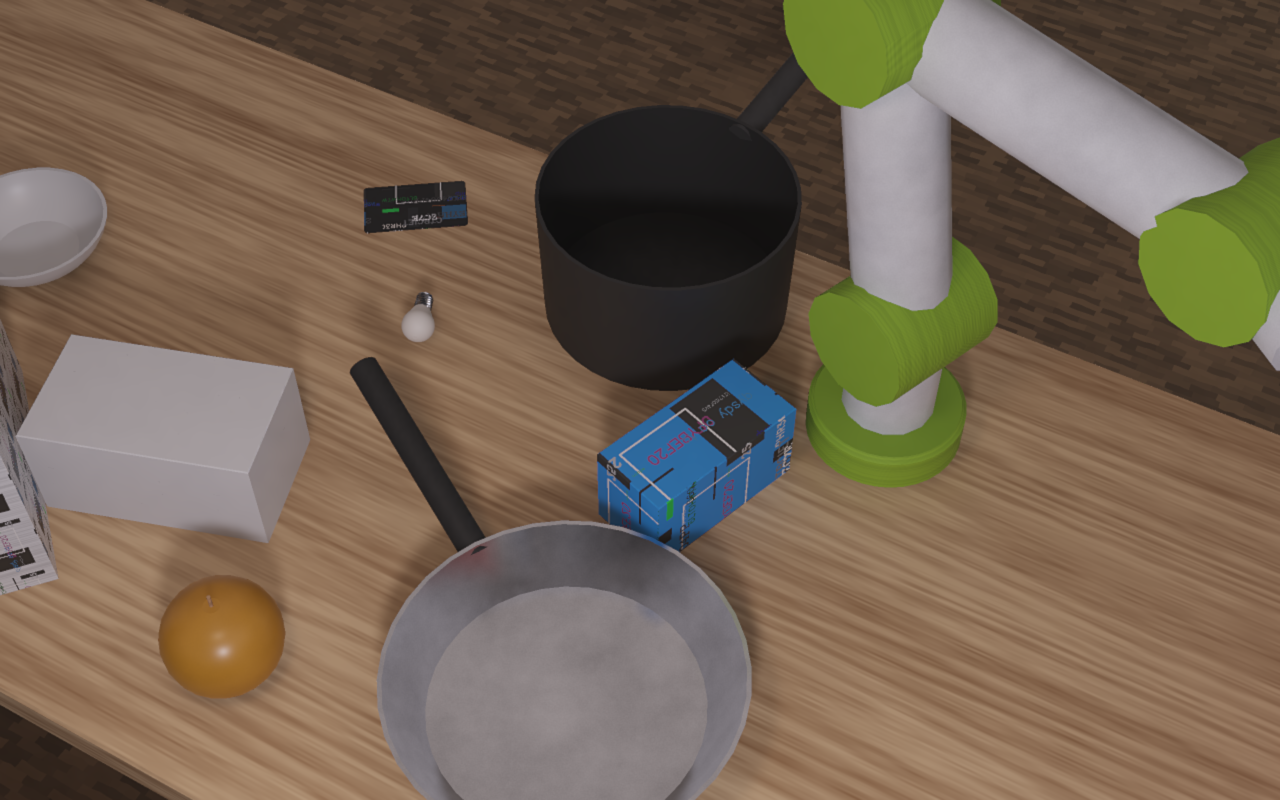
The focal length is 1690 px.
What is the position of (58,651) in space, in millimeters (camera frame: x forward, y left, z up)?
(1144, 394, -170)

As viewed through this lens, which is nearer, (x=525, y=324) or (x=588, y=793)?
(x=588, y=793)

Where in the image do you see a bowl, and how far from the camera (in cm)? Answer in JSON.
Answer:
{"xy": [47, 224], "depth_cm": 139.9}

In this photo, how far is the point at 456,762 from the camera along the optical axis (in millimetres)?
1088

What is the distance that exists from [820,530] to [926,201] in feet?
0.864

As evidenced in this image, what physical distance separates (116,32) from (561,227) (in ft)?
1.682

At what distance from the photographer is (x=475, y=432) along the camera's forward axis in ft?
4.153

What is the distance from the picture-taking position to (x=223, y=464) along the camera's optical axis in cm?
114.1

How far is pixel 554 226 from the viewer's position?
1339 millimetres

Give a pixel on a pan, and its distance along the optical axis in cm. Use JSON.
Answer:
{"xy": [554, 655], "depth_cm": 113.9}

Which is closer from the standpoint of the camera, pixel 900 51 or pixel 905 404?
pixel 900 51

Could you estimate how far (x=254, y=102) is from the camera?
1503 millimetres

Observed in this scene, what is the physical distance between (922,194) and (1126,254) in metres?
1.546

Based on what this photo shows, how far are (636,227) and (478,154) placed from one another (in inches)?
6.51

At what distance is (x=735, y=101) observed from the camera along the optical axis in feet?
8.958

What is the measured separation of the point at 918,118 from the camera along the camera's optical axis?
103.2cm

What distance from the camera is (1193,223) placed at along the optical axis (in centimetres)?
94.8

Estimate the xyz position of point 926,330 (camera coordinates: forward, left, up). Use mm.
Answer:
(1130, -191, 46)

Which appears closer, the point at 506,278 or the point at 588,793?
the point at 588,793
